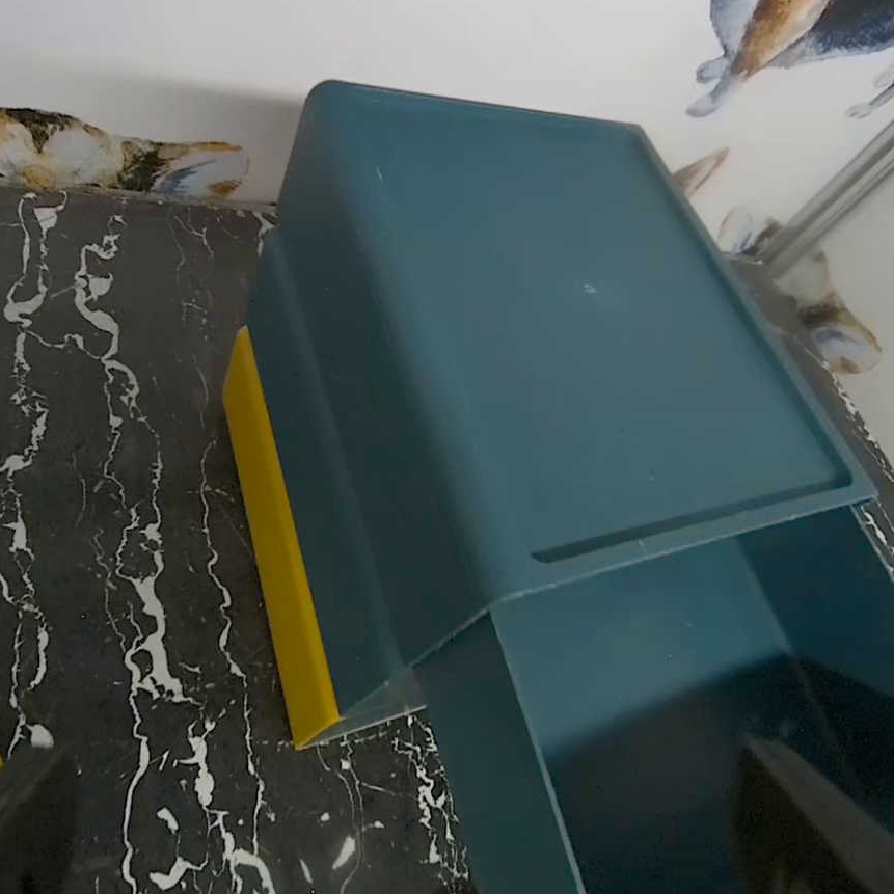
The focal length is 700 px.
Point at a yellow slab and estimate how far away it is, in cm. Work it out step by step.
Position in the image: (268, 510)
Edge pixels: (234, 350), (318, 736)
Size in the image = √((318 - 234)² + (736 - 350)²) = 395 px
Actual size ≈ 19.1 cm
Depth = focal length · actual size / size in the image = 700 · 19.1 / 395 = 33.8 cm
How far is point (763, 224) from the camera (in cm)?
82.0
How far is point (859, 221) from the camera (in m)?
0.782
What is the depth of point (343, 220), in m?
0.262
